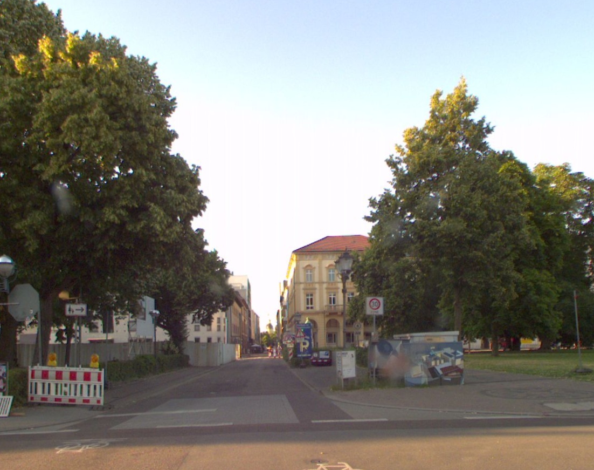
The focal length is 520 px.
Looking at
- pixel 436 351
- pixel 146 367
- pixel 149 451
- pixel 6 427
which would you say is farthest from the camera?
pixel 146 367

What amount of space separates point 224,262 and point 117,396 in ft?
91.6

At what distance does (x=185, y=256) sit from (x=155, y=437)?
32.3ft

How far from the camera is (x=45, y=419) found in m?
11.1

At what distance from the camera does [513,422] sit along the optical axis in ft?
30.1

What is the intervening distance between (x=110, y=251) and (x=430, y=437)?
11788 mm

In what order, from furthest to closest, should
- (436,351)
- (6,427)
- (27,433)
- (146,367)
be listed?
(146,367)
(436,351)
(6,427)
(27,433)

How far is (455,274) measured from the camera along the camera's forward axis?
30264mm

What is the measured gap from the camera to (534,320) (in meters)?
36.2

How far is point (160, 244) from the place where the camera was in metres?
17.0

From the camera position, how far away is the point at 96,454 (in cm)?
667

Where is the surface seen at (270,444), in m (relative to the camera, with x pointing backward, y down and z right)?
(-7.20, 3.00, -0.38)

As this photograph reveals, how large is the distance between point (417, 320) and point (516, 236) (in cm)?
3161

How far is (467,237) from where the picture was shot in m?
27.0

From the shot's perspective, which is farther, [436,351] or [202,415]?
[436,351]

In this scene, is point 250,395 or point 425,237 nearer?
point 250,395

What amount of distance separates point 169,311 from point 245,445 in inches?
1358

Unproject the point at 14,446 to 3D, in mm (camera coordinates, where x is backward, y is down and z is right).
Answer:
(-7550, 3249, -4463)

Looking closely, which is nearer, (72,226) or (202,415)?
(202,415)

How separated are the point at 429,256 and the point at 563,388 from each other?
567 inches

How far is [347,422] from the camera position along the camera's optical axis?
944cm

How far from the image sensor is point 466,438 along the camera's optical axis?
7431mm

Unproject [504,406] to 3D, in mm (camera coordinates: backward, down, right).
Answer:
(-11420, 3766, 4611)
